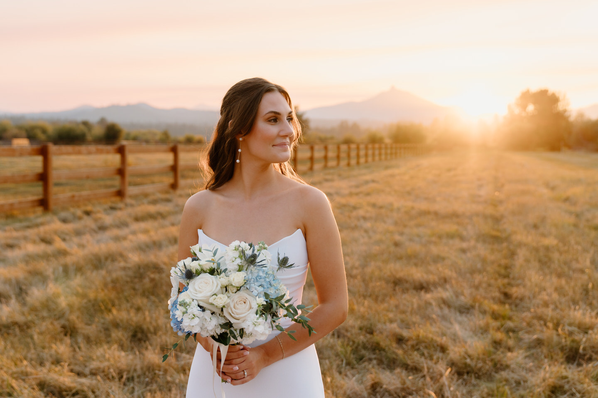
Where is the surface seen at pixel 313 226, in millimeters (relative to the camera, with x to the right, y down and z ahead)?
(63, 120, 1964)

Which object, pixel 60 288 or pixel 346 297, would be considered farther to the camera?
pixel 60 288

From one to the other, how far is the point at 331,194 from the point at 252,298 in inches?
416

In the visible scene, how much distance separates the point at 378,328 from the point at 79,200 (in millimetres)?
7575

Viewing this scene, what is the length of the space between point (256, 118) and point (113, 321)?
291 cm

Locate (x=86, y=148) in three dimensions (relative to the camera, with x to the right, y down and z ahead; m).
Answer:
(-4.58, -1.09, 9.55)

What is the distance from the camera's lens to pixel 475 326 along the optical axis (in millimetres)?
4012

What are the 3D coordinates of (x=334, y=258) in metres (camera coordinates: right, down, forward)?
(0.16, 0.26, 1.97)

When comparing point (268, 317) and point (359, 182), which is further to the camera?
point (359, 182)

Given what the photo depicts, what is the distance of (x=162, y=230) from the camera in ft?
23.1

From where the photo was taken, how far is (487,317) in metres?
4.12

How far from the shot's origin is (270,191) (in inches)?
82.4

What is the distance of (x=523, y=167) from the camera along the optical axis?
79.8 feet

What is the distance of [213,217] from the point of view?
2.09 meters

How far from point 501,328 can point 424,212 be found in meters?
5.74

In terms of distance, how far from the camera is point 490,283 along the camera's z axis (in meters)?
5.08

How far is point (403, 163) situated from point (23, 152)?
78.8 ft

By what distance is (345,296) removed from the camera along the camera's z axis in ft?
6.60

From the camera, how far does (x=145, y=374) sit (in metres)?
3.31

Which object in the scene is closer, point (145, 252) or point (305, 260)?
point (305, 260)

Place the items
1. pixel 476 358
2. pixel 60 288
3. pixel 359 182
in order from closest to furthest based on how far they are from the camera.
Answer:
pixel 476 358 < pixel 60 288 < pixel 359 182

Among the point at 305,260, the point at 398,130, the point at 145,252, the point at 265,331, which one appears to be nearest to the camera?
the point at 265,331

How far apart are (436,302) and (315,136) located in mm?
59467
